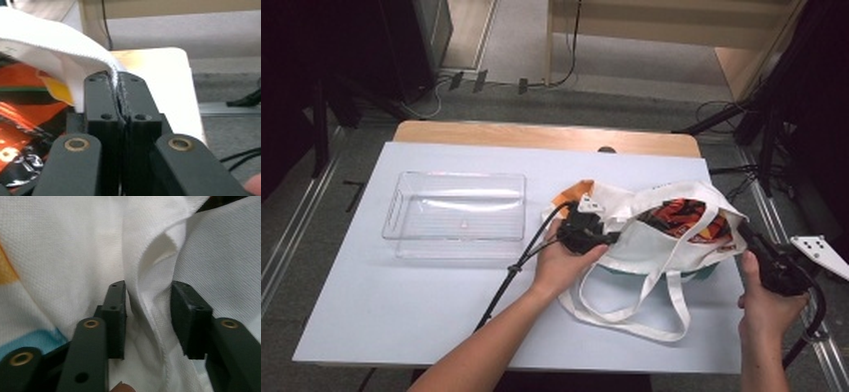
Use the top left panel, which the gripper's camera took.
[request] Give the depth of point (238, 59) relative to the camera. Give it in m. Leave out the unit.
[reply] 1.82
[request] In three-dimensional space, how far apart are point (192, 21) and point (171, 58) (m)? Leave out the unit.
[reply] 1.96
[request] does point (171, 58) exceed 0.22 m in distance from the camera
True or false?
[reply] True.
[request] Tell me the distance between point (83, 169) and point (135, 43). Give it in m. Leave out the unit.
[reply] 2.08
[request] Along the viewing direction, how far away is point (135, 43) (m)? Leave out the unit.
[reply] 2.11
